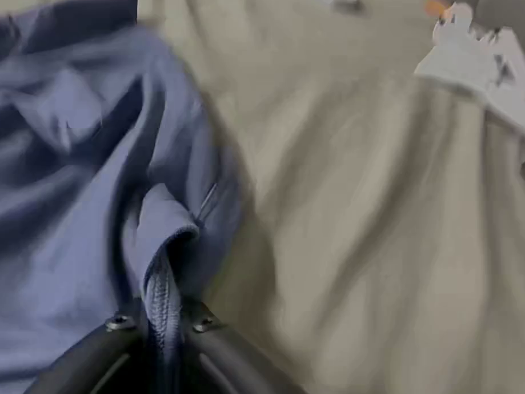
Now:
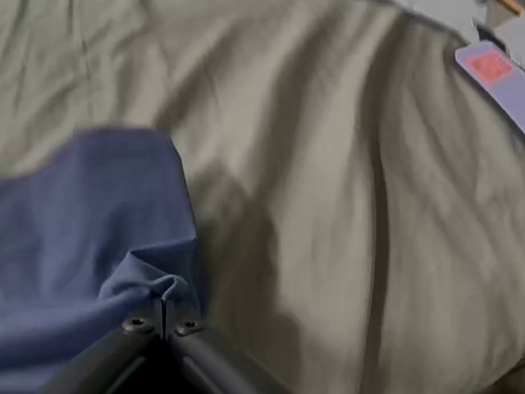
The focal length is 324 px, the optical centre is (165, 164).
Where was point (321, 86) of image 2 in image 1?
[433, 192]
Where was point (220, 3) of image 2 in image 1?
[297, 58]
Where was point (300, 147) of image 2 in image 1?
[427, 276]
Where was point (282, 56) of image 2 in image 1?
[387, 145]
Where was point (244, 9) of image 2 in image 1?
[327, 72]
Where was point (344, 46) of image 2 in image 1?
[442, 141]
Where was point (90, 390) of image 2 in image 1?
on the gripper
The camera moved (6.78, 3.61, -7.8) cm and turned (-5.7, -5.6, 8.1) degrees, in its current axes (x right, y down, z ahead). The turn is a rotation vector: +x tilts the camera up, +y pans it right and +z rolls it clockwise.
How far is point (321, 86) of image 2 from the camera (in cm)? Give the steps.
In image 1: (433, 192)
Lens distortion: too large to triangulate
Depth ≈ 21.9 cm
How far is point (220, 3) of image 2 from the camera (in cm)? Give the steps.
In image 1: (297, 58)
Lens distortion: too large to triangulate
Depth ≈ 32.3 cm
